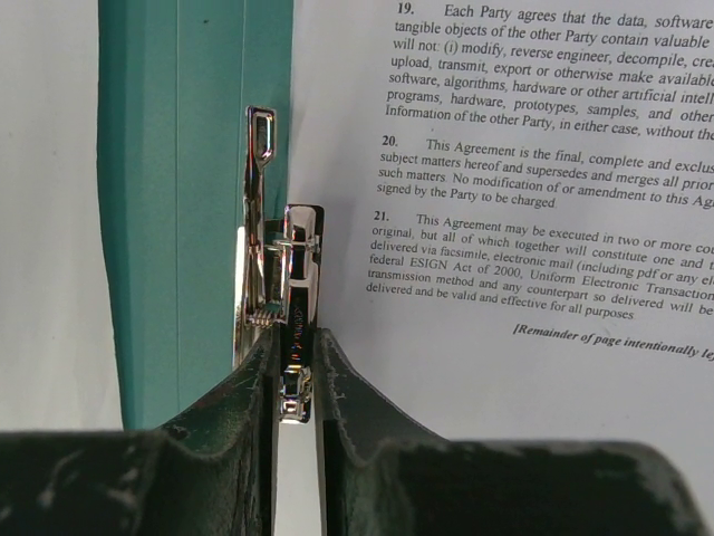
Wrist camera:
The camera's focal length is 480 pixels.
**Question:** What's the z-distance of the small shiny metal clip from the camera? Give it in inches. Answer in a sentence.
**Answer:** The distance from the camera to the small shiny metal clip is 5.9 inches.

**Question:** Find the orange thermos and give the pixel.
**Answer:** No orange thermos in view, so I can't say.

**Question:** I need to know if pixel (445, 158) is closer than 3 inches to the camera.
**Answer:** no

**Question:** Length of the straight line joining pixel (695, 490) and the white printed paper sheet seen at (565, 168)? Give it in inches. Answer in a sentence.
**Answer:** The real-world distance between pixel (695, 490) and the white printed paper sheet seen at (565, 168) is approximately 4.5 inches.

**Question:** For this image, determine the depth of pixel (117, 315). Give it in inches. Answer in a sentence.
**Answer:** The range from the camera to pixel (117, 315) is 6.6 inches.

